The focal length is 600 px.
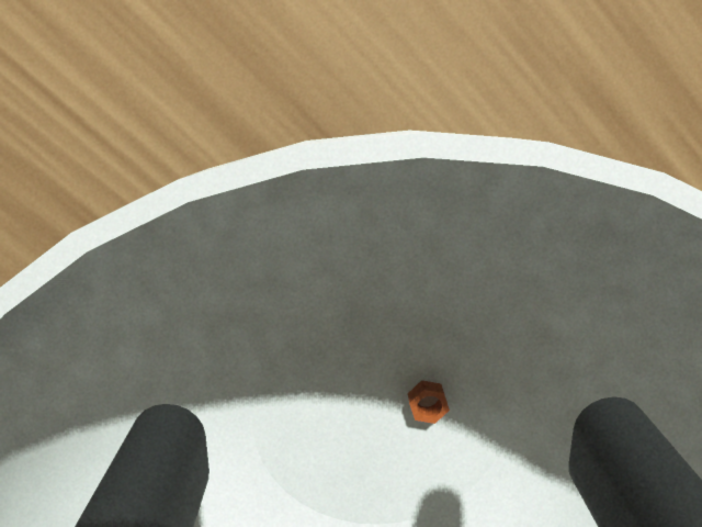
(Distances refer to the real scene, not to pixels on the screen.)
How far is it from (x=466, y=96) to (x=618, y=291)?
0.184 feet

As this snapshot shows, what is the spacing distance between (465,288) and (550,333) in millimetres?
25

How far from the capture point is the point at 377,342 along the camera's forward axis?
0.16 m

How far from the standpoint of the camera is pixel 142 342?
13.5 cm

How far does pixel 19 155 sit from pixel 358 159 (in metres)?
0.11

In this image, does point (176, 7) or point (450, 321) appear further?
point (450, 321)

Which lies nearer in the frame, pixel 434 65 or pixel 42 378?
pixel 42 378

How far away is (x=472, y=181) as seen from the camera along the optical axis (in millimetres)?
110

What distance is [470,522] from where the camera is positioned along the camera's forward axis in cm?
17.6

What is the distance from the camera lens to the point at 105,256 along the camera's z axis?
96mm

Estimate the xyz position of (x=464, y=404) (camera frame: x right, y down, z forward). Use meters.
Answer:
(0.031, 0.039, 0.165)

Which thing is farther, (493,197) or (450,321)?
(450,321)

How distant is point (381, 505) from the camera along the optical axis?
17.6 centimetres

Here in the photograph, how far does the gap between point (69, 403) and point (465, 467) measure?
107 millimetres

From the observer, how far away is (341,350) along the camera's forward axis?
15.8 cm

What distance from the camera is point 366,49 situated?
0.448 ft

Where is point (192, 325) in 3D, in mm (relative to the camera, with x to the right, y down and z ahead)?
(-38, 15, 143)
